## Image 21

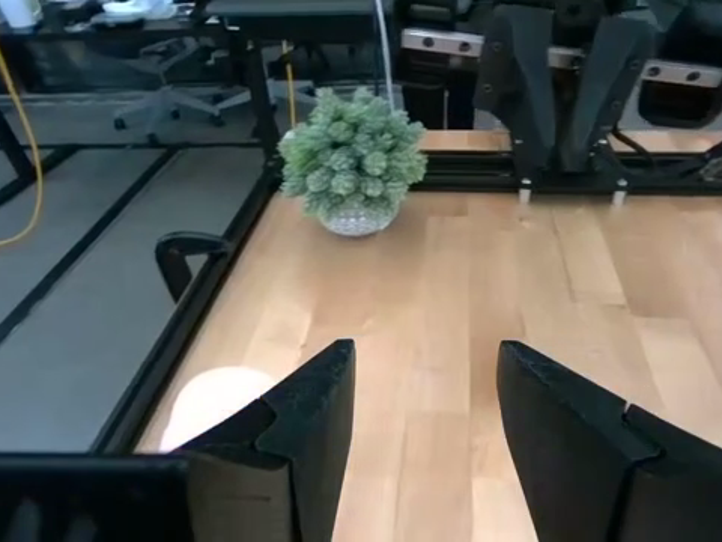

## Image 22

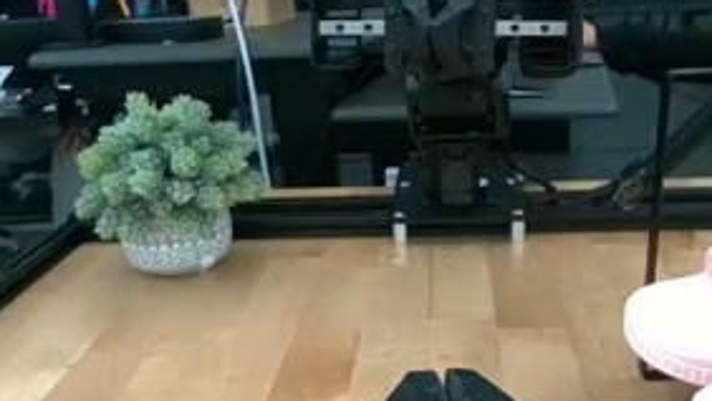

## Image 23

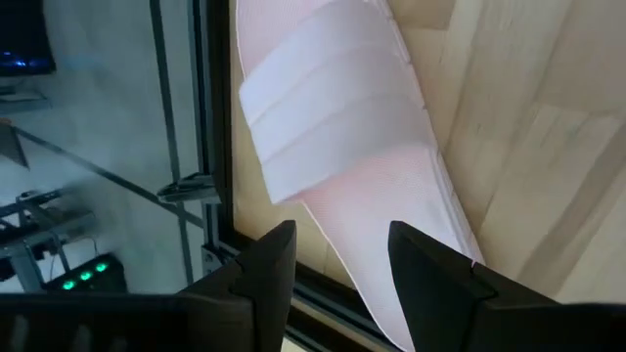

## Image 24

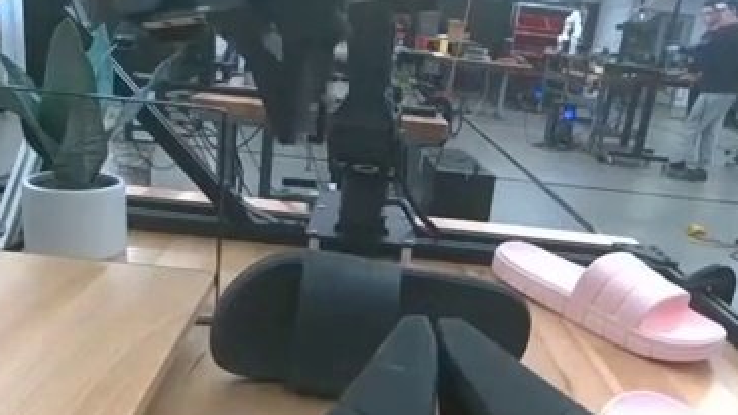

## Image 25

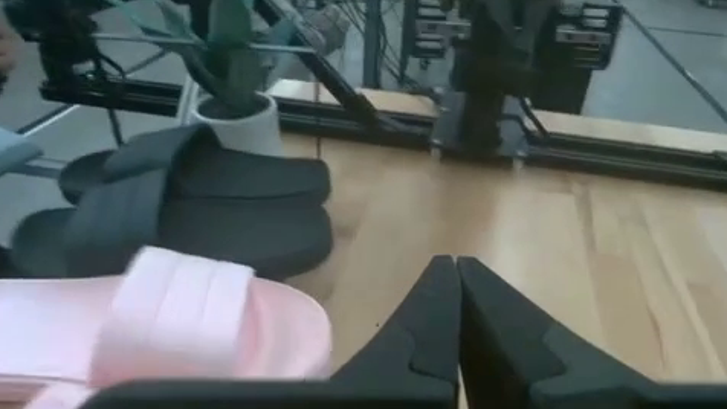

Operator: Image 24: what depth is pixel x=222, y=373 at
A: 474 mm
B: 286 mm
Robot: A: 474 mm
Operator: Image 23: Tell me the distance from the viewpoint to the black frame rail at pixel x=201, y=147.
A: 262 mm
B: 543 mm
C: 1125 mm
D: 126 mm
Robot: A: 262 mm
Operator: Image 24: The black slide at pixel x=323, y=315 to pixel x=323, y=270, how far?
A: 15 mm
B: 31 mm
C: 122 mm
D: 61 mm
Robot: B: 31 mm
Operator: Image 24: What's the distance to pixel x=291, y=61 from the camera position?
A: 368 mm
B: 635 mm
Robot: A: 368 mm
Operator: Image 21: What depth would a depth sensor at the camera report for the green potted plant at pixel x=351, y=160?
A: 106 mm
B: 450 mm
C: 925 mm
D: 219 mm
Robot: B: 450 mm
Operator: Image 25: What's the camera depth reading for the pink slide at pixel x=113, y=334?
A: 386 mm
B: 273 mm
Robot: B: 273 mm
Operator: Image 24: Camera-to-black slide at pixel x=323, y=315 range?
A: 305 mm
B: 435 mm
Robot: B: 435 mm
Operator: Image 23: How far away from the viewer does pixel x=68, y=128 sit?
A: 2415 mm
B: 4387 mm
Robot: A: 2415 mm
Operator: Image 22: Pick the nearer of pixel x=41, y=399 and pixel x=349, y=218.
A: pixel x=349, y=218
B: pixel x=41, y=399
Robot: B: pixel x=41, y=399
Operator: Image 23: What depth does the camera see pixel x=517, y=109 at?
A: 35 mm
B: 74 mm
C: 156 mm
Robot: C: 156 mm
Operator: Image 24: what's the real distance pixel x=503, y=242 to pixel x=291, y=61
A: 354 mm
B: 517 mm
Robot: B: 517 mm
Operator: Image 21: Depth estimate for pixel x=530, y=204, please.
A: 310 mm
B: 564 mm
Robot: B: 564 mm
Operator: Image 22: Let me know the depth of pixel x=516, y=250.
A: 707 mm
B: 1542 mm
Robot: A: 707 mm
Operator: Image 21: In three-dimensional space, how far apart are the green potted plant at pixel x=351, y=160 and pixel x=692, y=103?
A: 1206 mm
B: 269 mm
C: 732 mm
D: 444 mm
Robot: B: 269 mm
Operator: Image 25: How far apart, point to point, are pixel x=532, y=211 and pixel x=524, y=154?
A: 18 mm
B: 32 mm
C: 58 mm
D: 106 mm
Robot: D: 106 mm
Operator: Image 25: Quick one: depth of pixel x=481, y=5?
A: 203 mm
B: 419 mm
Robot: B: 419 mm
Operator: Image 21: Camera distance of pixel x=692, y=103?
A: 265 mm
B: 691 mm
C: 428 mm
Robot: A: 265 mm
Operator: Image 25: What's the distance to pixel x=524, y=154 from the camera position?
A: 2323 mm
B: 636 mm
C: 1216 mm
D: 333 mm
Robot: B: 636 mm
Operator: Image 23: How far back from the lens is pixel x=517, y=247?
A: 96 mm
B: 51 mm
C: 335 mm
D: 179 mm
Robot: D: 179 mm
